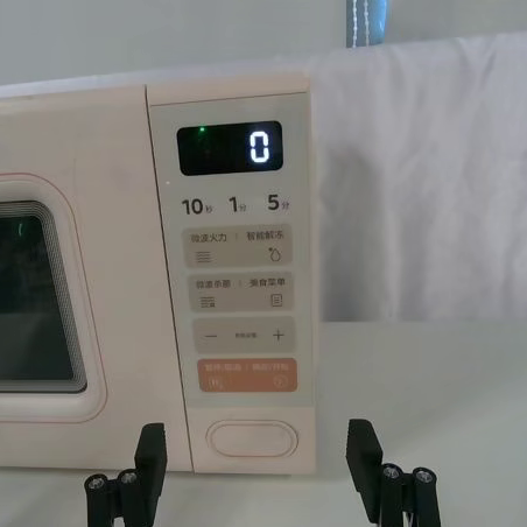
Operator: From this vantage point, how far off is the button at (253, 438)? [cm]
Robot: 28.8 centimetres
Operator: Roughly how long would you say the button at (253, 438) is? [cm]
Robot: 5.7 centimetres
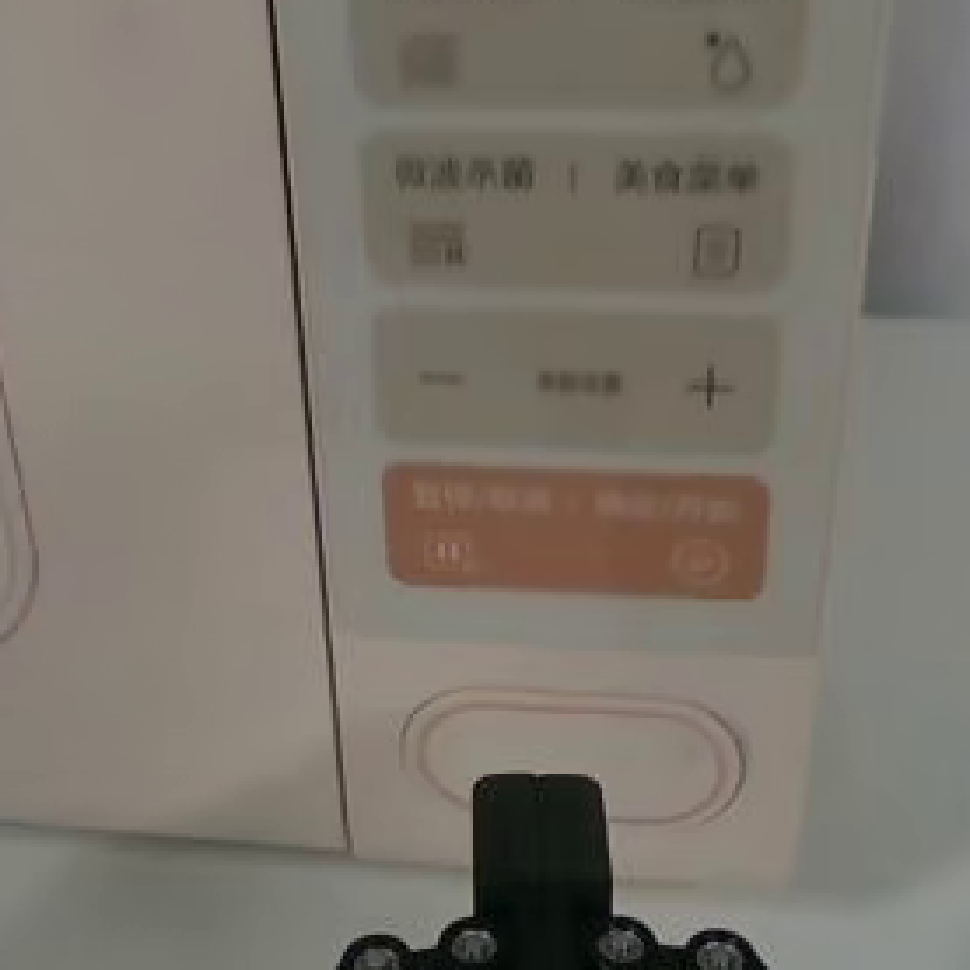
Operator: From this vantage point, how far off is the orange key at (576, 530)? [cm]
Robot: 21.1 centimetres
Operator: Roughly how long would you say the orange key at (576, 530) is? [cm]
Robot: 5.8 centimetres
